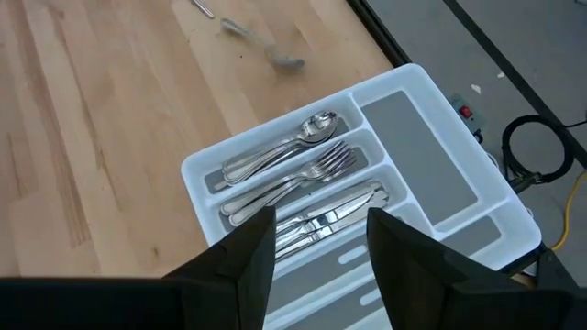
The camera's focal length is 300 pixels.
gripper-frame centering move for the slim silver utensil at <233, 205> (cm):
left by 10, then down by 14
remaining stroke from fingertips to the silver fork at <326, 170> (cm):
30
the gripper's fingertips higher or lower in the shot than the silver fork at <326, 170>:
lower
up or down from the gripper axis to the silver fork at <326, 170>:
down
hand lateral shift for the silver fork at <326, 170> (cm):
right by 3
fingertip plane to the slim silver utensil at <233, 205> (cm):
27
